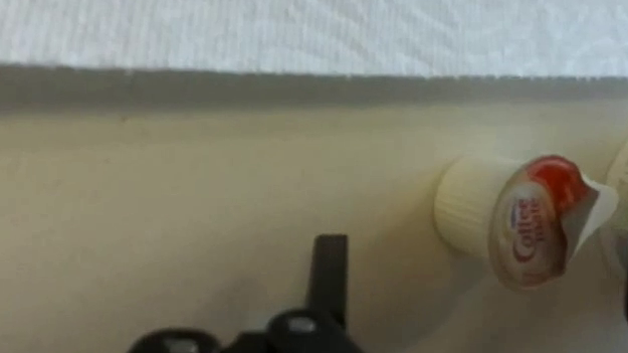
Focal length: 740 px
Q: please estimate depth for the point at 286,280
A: 18.0 centimeters
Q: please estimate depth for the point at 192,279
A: 16.6 centimeters
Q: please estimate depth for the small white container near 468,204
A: 18.5 centimeters
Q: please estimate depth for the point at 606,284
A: 24.8 centimeters
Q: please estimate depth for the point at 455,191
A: 19.2 centimeters
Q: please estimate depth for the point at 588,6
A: 20.1 centimeters
